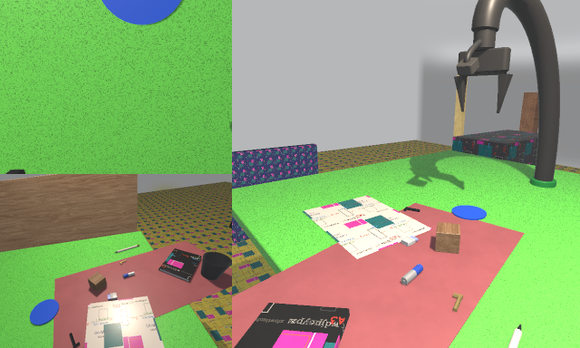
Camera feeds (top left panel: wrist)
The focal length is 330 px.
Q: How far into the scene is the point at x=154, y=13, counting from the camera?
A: 359 mm
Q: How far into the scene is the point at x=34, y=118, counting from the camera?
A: 433 mm
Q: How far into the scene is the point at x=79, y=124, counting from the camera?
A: 430 mm
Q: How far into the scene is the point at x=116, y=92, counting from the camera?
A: 407 mm
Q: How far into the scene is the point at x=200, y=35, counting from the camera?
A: 367 mm
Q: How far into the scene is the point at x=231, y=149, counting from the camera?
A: 422 mm
